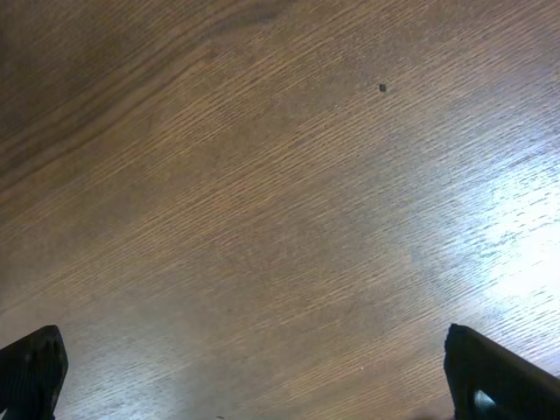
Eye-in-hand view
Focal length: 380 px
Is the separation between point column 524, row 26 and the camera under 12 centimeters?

No.

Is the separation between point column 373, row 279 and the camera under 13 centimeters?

No.

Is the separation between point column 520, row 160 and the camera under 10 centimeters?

No.

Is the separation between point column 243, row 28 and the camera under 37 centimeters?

Yes.

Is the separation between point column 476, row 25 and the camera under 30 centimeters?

Yes.

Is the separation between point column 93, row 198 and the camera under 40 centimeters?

Yes.

